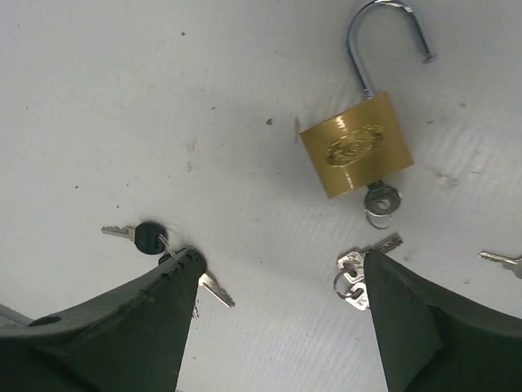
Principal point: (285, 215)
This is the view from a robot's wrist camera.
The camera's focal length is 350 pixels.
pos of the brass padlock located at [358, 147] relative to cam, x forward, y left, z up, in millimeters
(174, -37, 35)

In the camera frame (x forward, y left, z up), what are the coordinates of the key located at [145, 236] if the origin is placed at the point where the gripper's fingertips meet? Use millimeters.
(88, 95, 4)

